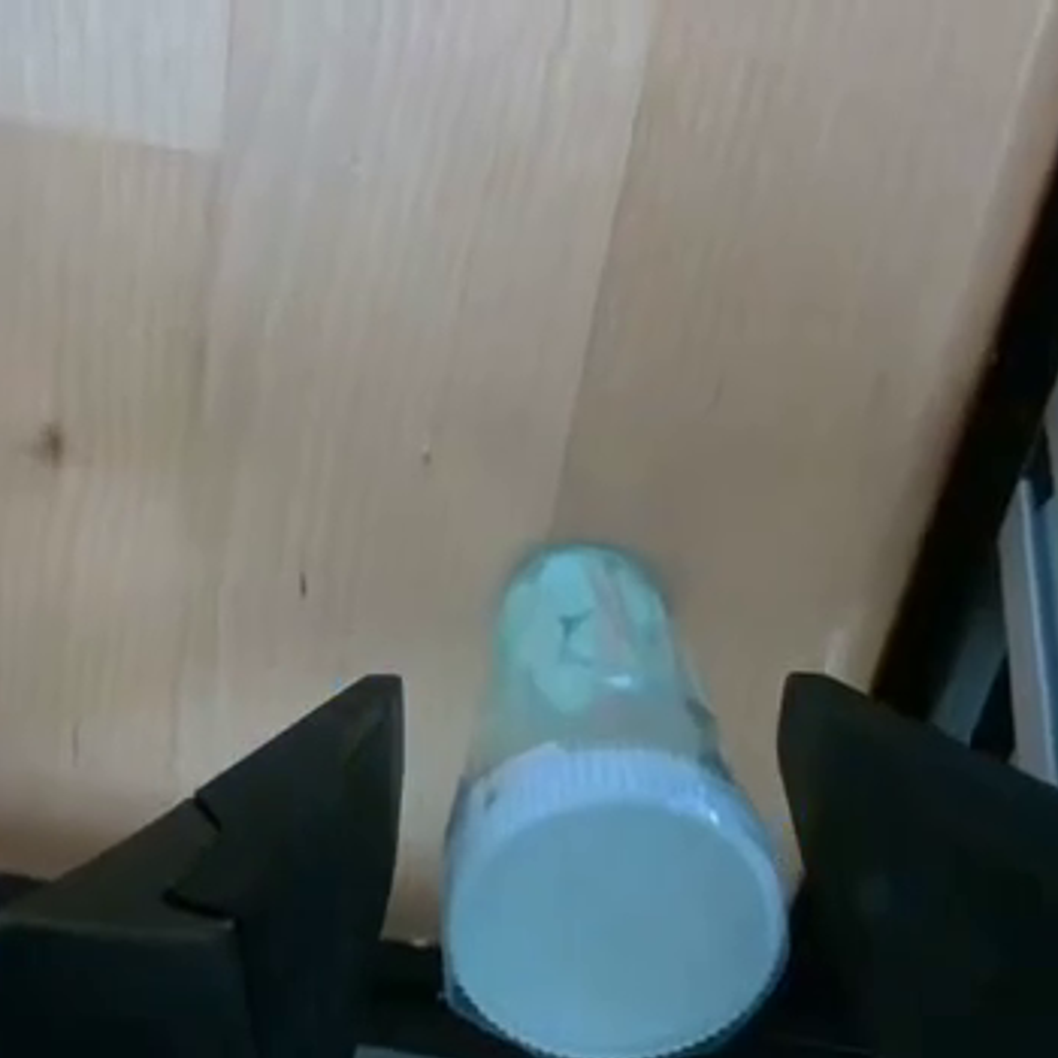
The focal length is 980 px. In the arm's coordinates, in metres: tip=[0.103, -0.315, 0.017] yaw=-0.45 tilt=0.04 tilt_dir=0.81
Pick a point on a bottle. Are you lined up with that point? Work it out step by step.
Bottle: pixel (597, 832)
Going straight down, the gripper lands at: (586, 723)
Gap right in the image ≈ -0.003 m
Gap up in the image ≈ 0.011 m (measured in the arm's xy plane; from this camera angle, the point appears below the landing spot)
Image right, in the arm's axes = (cos(yaw), sin(yaw)) = (cos(-0.45), sin(-0.45)) = (0.900, -0.435)
Image up, in the arm's axes = (-sin(yaw), cos(yaw)) = (0.435, 0.900)
Move = gap right * image right + gap up * image up = -0.003 * (0.900, -0.435) + 0.011 * (0.435, 0.900) = (0.002, 0.011) m
New position = tip + move = (0.103, -0.315) + (0.002, 0.011) = (0.105, -0.304) m
Distance to move = sqrt(0.002^2 + 0.011^2) = 0.011 m
Lined up (within 0.02 m)? 0.011 < 0.02, so yes
